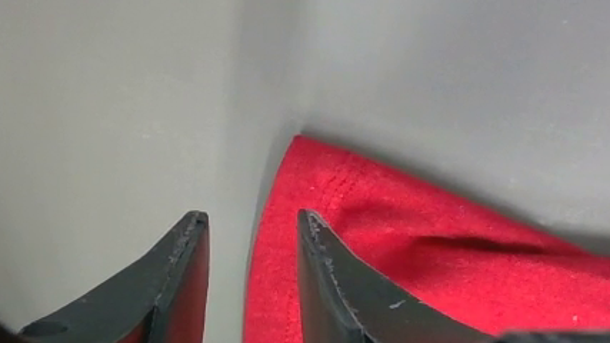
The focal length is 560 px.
- tool tip to the red cloth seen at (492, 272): 8.5cm
